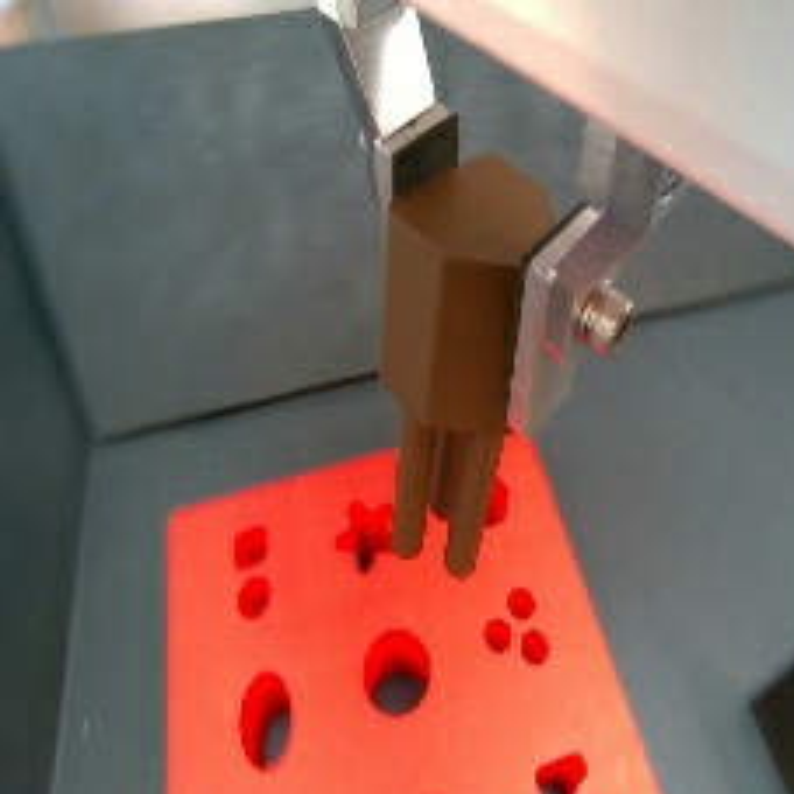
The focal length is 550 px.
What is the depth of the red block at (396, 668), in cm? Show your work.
Physical size ≈ 23.2 cm
Opposite edges: (169, 668), (610, 668)
Apparent size = 610 - 169 = 441 px
Distance from the camera = focal length × physical size / apparent size = 550 × 23.2 / 441 = 28.9 cm
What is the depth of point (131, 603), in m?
0.354
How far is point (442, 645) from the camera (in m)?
0.294
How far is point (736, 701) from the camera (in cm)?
33.2
